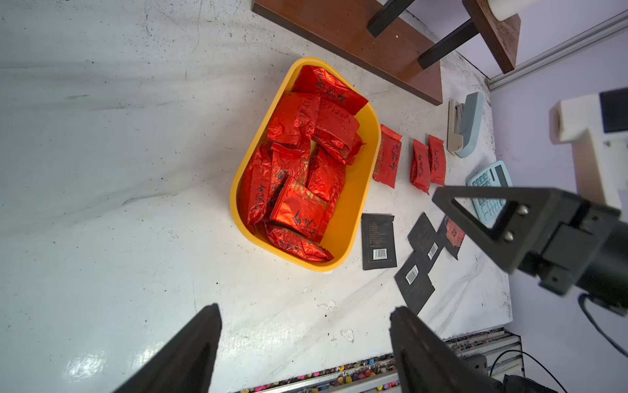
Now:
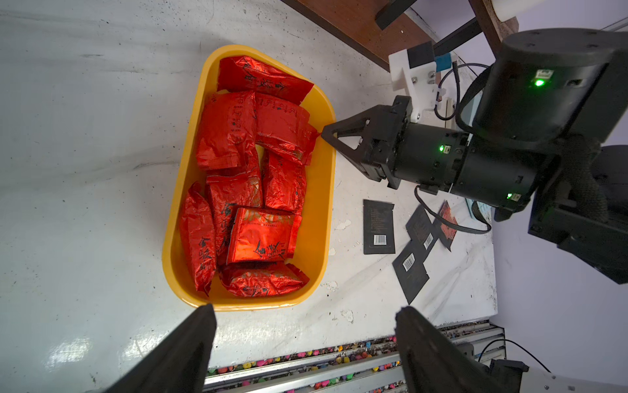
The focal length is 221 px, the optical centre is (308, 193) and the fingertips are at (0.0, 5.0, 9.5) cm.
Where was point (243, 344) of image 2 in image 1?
[239, 370]
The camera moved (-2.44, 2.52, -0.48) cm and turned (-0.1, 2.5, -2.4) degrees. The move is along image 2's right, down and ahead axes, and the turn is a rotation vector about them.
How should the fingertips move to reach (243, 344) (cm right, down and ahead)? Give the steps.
Match in image 1: (239, 370)
Lens distortion: small
Without the rotation = (239, 370) rotated by (0.1, -2.5, 2.4) degrees = (221, 369)
Shift in y = 369 - 344 = 25 px
Pixels from centre = 369 - 193 = 176 px
Depth = (focal length * move down - pixels from centre * move ahead) / shift = (221 * 2.52 - 176 * (-0.48)) / 25 = (556.92 - (-84.48)) / 25 = 641.4 / 25 = 25.7 cm
Right of the camera: about -7.6 cm
Down from the camera: about 16.4 cm
From the fingertips = (right, down, depth) - fingertips = (-7.6, 16.4, 25.7) - (0.0, 5.0, 9.5) = (-7.6, 11.4, 16.2) cm
Between the fingers? no
